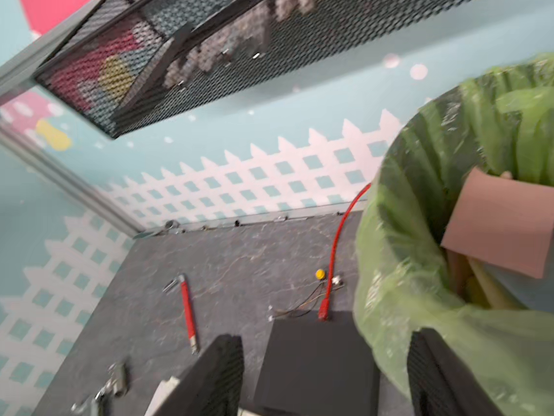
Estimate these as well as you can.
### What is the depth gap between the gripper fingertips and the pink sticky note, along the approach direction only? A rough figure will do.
Approx. 17 cm.

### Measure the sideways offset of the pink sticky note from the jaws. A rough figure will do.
Right 15 cm.

